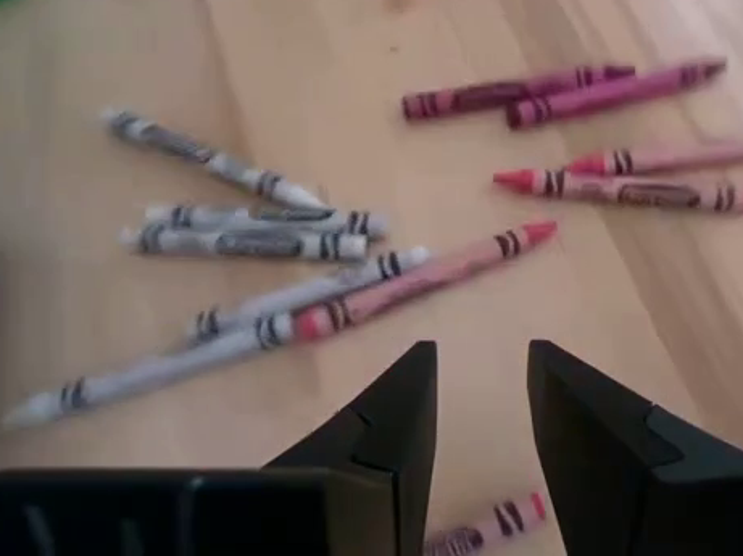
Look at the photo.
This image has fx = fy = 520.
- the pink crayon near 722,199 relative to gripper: Right 88mm, then up 15mm, then forward 84mm
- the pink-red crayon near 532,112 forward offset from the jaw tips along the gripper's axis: 104mm
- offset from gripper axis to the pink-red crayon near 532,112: Right 23mm, then up 42mm
